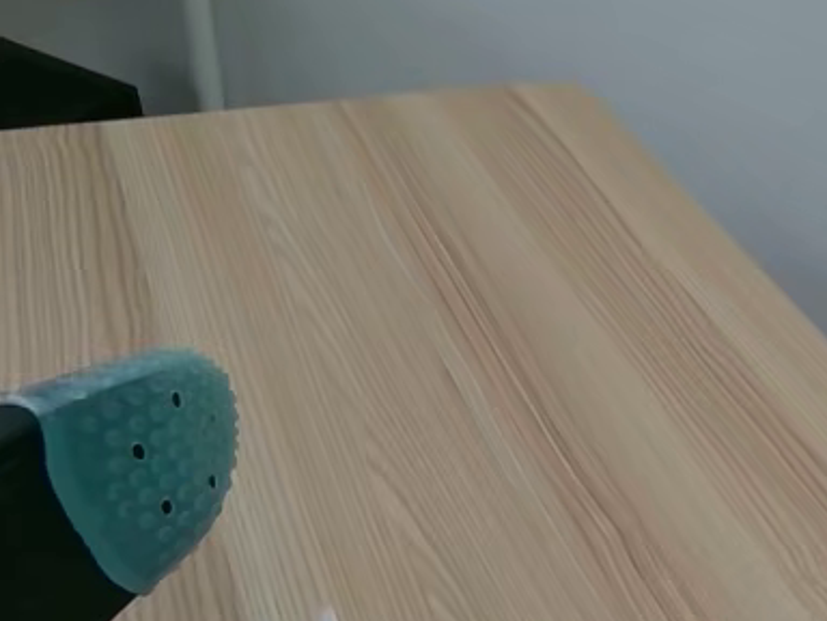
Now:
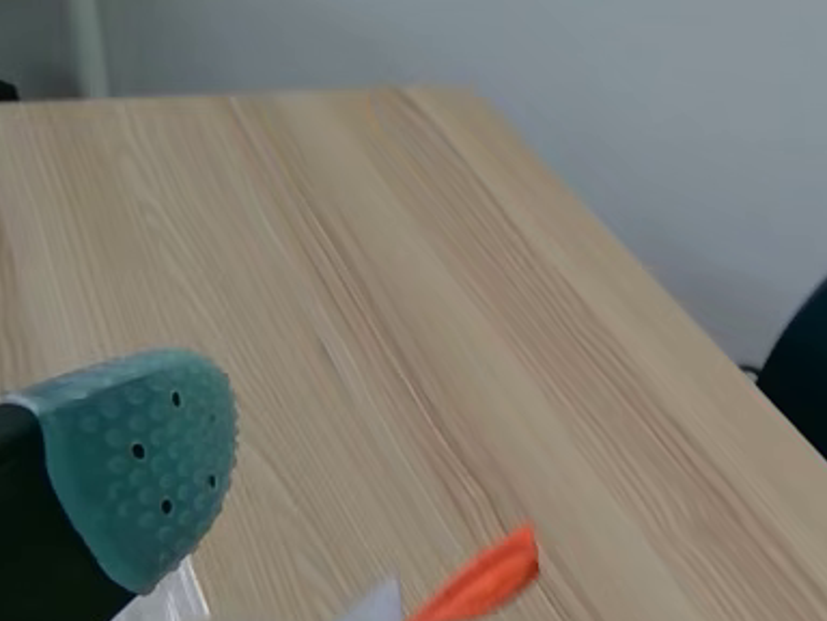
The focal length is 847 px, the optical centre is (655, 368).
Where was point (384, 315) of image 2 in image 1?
[505, 334]
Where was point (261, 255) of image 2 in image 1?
[381, 271]
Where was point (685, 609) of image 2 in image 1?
out of view
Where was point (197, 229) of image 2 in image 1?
[318, 245]
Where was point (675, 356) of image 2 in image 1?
[803, 374]
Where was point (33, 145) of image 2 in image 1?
[160, 161]
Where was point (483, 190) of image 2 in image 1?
[598, 195]
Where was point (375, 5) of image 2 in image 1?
out of view
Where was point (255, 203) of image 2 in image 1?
[373, 215]
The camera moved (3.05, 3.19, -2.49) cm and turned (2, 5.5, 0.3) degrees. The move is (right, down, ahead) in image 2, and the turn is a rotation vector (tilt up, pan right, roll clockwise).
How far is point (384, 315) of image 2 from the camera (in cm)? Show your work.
Match in image 1: (505, 334)
Lens distortion: small
Corrected for the turn = (505, 334) rotated by (-2, -5.5, -0.3) degrees = (419, 364)
Disparity in y = 364 - 315 = 49 px
Pixels from centre = 364 - 368 = -4 px
Depth = (focal length · move down - pixels from centre · move ahead) / disparity = (847 · 3.19 - (-4) · (-2.49)) / 49 = (2701.93 - 9.96) / 49 = 2691.97 / 49 = 54.9 cm
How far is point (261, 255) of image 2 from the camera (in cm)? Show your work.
Match in image 1: (381, 271)
Lens distortion: small
Corrected for the turn = (381, 271) rotated by (-2, -5.5, -0.3) degrees = (289, 300)
Disparity in y = 300 - 255 = 45 px
Pixels from centre = 300 - 368 = -68 px
Depth = (focal length · move down - pixels from centre · move ahead) / disparity = (847 · 3.19 - (-68) · (-2.49)) / 45 = (2701.93 - 169.32) / 45 = 2532.61 / 45 = 56.3 cm
